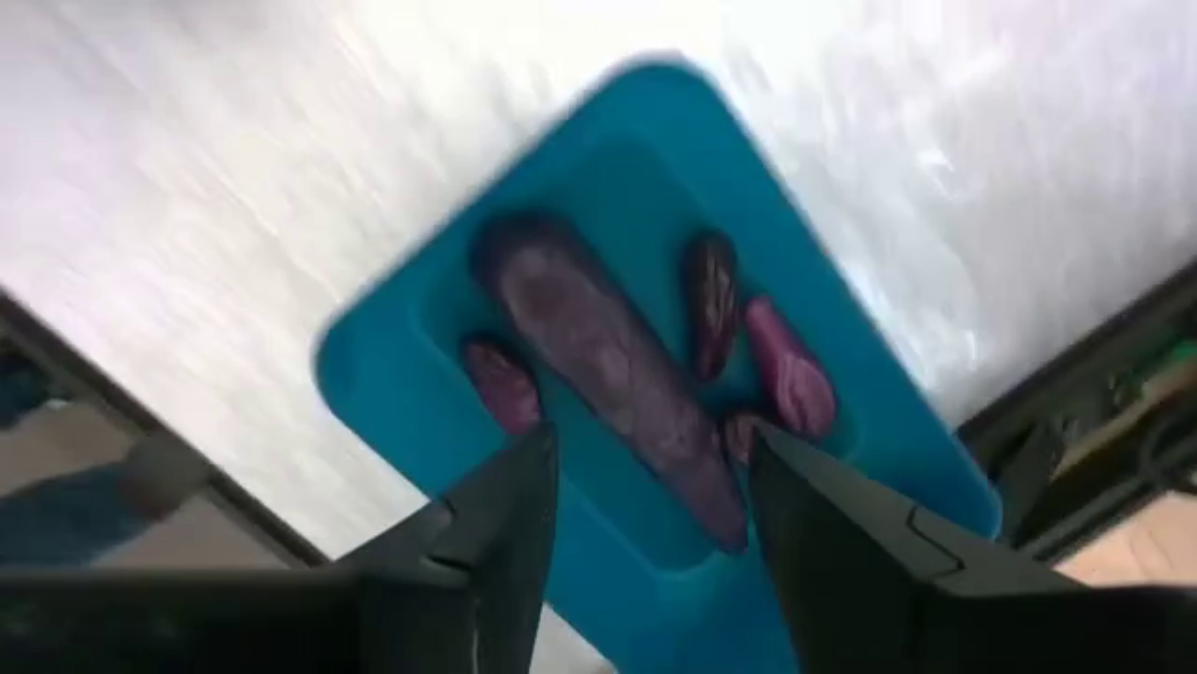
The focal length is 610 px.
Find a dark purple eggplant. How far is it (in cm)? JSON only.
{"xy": [537, 270], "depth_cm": 17.3}
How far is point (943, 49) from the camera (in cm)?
21.3
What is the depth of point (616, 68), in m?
0.205
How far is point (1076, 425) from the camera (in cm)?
24.4
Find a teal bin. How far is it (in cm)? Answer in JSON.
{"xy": [683, 607], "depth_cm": 23.6}
